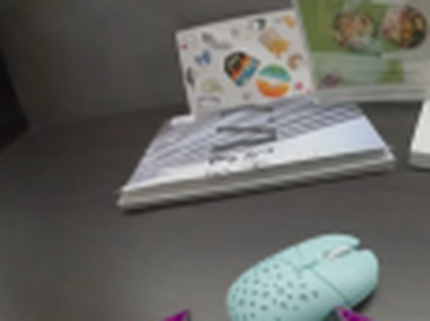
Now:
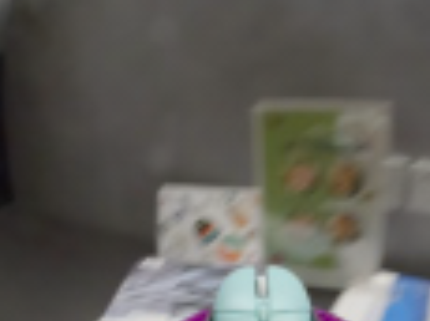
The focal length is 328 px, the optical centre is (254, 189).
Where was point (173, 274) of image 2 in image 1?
[210, 122]
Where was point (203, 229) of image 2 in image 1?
[236, 67]
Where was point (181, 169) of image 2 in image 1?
[197, 12]
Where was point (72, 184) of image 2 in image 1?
[84, 77]
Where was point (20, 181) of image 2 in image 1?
[31, 102]
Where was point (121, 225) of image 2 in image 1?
[144, 101]
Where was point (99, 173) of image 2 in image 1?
[108, 52]
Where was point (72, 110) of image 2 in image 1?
[67, 1]
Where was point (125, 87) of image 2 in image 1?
out of view
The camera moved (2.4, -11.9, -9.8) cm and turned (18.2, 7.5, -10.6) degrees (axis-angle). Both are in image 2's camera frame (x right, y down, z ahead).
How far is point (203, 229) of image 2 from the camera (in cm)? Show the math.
Match in image 1: (236, 67)
Lens distortion: too large to triangulate
Estimated depth ≈ 63.4 cm
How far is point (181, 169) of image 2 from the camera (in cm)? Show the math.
Match in image 1: (197, 12)
Lens distortion: too large to triangulate
Estimated depth ≈ 67.2 cm
